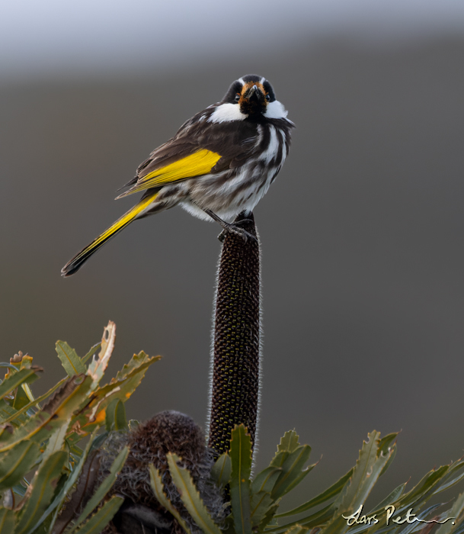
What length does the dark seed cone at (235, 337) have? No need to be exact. Best guess, 5 inches.
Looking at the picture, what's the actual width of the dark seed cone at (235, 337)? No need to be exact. About 1 inch across.
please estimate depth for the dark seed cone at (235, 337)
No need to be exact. It's roughly 19 inches from the lens.
